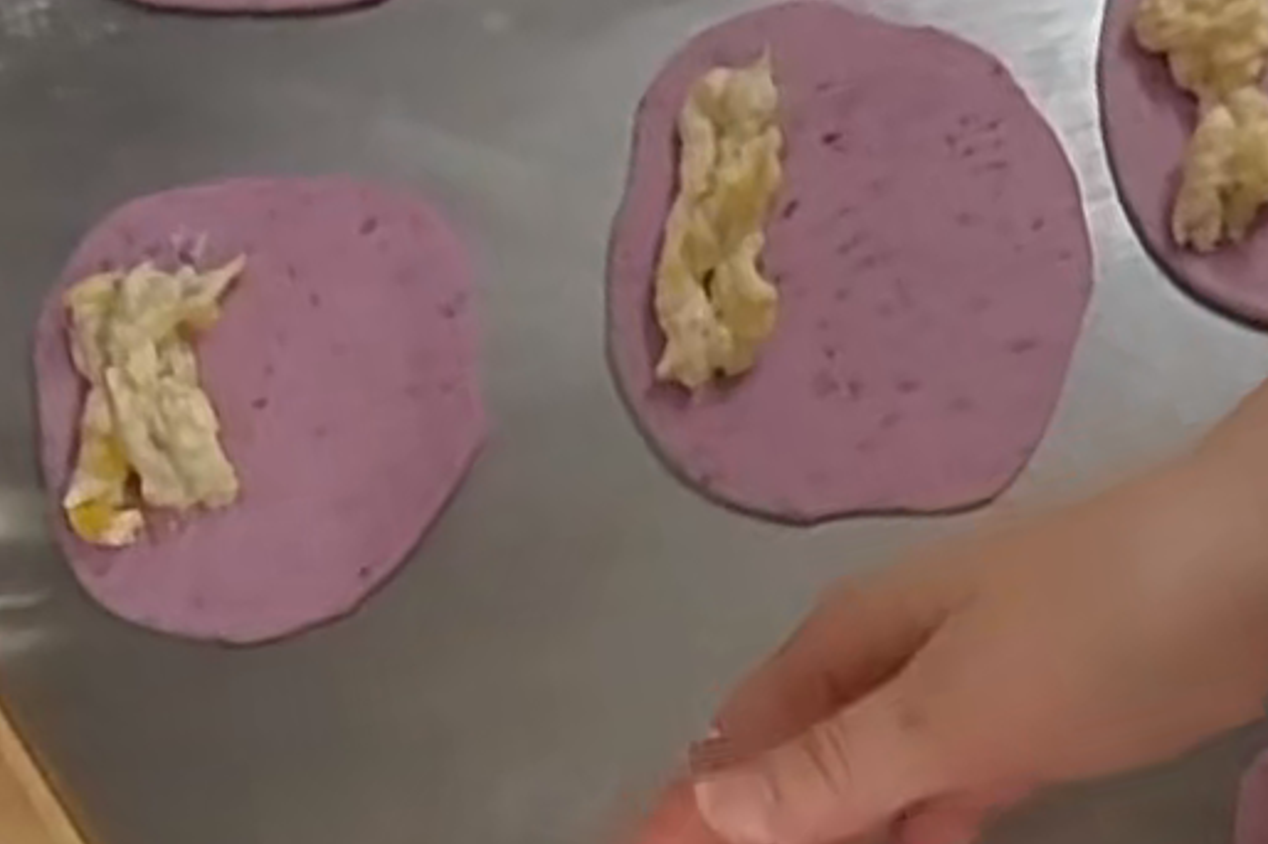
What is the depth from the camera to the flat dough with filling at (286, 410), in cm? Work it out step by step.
Edge pixels: (257, 179), (257, 645)
True size across the line of sight ≈ 13.6 cm
Size in the image = 645 - 179 = 466 px
Focal length ≈ 1680 px
Depth = focal length · true size / size in the image = 1680 · 13.6 / 466 = 49.0 cm
